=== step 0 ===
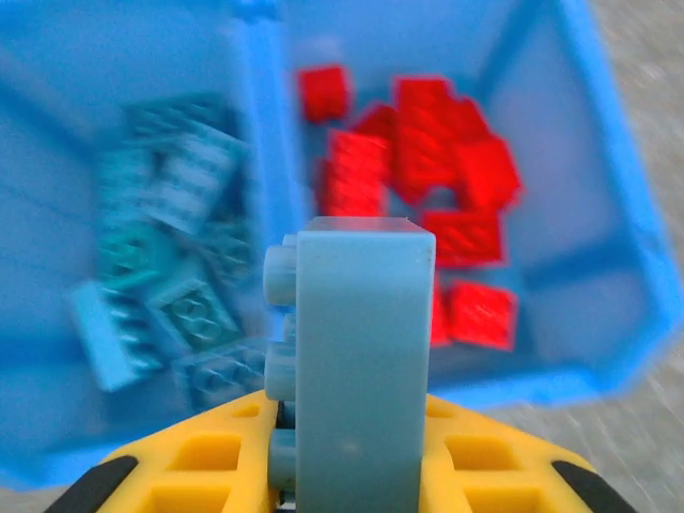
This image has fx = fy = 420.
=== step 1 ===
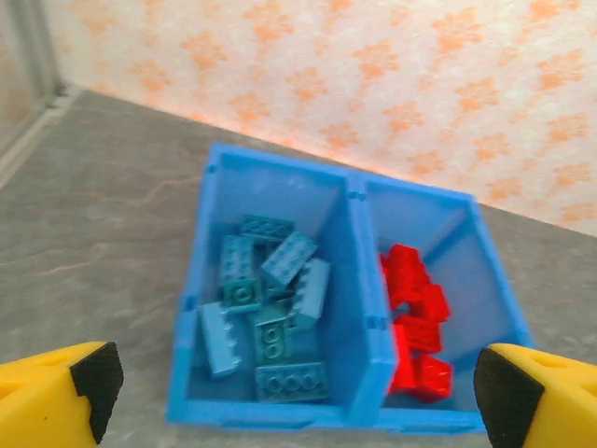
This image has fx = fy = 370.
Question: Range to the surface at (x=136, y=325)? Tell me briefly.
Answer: The depth of the surface at (x=136, y=325) is 34.9 cm.

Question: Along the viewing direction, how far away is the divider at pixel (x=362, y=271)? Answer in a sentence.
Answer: The divider at pixel (x=362, y=271) appears at a camera distance of 31.7 cm.

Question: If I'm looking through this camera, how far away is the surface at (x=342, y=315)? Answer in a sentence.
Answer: The z-distance from the camera to the surface at (x=342, y=315) is 33.3 cm.

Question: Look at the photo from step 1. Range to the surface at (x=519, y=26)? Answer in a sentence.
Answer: The photo places the surface at (x=519, y=26) at a depth of 41.5 cm.

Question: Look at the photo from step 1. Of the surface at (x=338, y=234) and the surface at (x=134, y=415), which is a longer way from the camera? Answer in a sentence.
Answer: Of the surface at (x=338, y=234) and the surface at (x=134, y=415), the one sitting further away is the surface at (x=338, y=234).

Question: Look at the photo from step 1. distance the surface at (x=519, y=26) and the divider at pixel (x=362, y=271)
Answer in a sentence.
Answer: The vector from the surface at (x=519, y=26) to the divider at pixel (x=362, y=271) has a length of 34.6 cm.

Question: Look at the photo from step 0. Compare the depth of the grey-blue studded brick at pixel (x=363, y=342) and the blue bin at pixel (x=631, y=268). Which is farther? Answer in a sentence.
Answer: Of the pair the grey-blue studded brick at pixel (x=363, y=342) and the blue bin at pixel (x=631, y=268), the one farther out is the blue bin.

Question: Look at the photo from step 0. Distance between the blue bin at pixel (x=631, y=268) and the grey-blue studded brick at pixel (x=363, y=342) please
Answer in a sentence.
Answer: The vector from the blue bin at pixel (x=631, y=268) to the grey-blue studded brick at pixel (x=363, y=342) has a length of 16.3 cm.

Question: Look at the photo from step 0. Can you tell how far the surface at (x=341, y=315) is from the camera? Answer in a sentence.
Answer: The surface at (x=341, y=315) has a depth from the camera of 6.2 cm.

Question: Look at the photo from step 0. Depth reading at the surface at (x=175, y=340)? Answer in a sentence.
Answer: The range from the camera to the surface at (x=175, y=340) is 26.6 cm.

